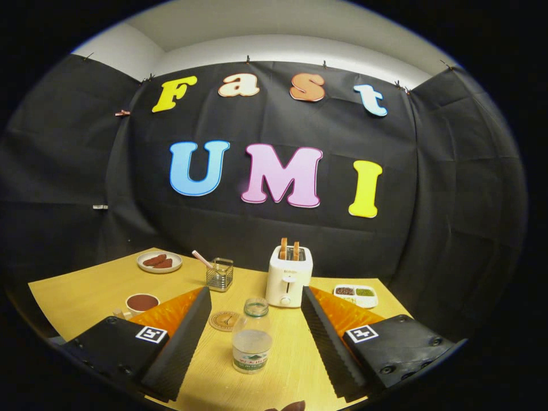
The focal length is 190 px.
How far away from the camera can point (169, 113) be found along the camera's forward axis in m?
0.865

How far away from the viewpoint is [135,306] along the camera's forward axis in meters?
0.253

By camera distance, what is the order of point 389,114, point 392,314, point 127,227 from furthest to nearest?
point 127,227 → point 389,114 → point 392,314

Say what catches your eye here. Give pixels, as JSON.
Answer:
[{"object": "worktop", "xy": [77, 291]}]

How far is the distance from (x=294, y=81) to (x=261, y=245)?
39.59 inches

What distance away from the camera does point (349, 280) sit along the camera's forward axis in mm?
651

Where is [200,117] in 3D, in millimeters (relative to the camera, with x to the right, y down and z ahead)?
(-380, -546, 846)

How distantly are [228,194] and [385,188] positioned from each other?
2.398 feet

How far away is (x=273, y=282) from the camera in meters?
0.466

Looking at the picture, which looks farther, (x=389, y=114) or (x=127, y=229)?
(x=127, y=229)

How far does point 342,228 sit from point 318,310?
73.5 centimetres

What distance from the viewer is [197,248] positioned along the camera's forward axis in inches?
33.59

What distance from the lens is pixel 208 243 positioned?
2.770 ft

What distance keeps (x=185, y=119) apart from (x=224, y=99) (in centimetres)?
25.4

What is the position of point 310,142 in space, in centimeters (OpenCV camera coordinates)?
(17.0, -32.4, 79.3)

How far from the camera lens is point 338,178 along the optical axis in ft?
2.559

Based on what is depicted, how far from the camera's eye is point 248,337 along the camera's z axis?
0.189m

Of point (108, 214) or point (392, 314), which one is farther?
point (108, 214)
